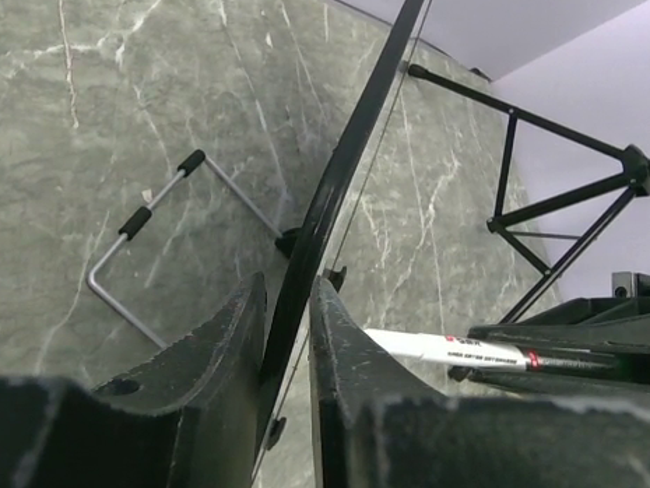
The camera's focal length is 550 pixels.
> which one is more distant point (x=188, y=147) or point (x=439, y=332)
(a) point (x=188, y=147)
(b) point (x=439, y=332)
b
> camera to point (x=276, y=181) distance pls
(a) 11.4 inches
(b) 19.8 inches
b
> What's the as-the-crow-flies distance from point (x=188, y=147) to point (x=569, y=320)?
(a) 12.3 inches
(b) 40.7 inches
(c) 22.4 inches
a
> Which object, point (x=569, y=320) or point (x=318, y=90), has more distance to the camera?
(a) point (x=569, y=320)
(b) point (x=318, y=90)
b
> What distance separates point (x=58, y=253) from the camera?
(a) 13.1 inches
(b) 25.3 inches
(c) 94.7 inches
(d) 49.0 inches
a
